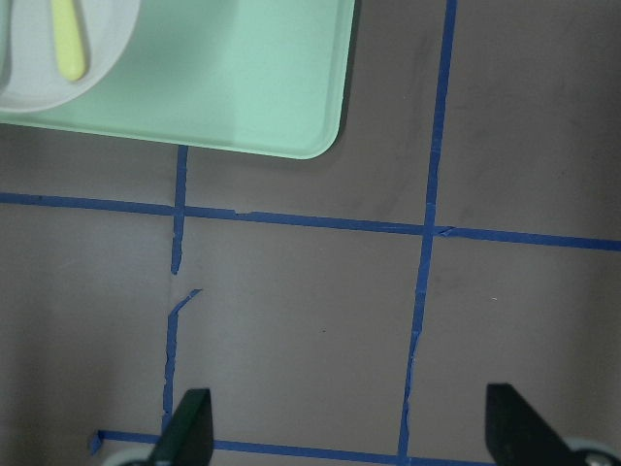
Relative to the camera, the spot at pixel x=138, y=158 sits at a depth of 17.0 inches.
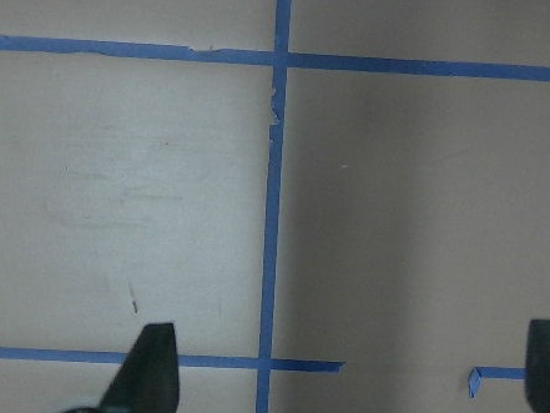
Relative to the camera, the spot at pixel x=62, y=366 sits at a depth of 18.7 inches.
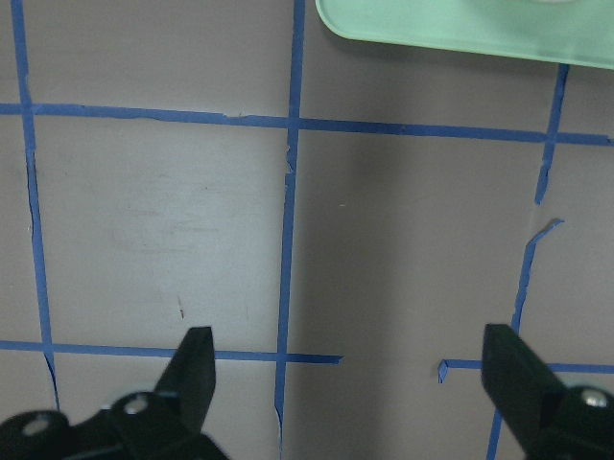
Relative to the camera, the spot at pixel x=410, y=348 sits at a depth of 18.4 inches.
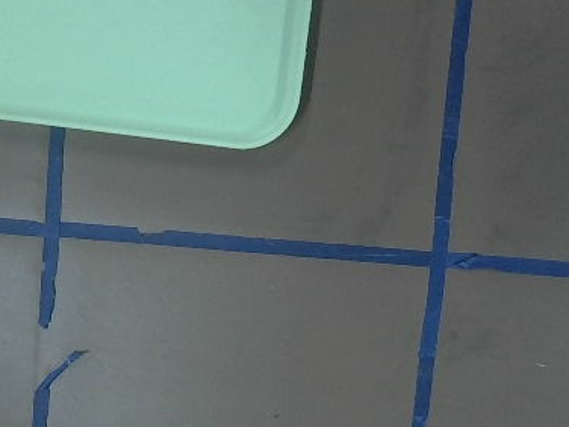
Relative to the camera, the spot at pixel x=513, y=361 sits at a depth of 17.3 inches.
